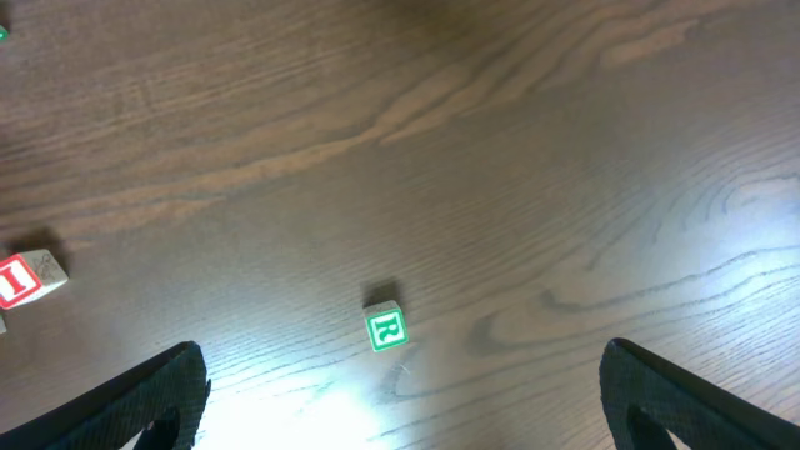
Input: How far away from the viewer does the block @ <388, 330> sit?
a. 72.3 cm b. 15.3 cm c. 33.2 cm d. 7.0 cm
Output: c
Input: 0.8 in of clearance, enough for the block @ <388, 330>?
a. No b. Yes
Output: a
